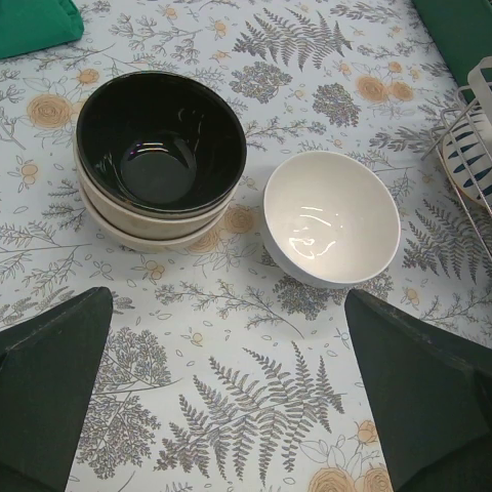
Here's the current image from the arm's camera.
the dark bowl at (161,144) width estimate (cm) = 11.1
estimated depth of the white bowl at (332,230) (cm) = 36.1
the beige bowl at (148,228) distance from viewpoint (cm) = 26.3
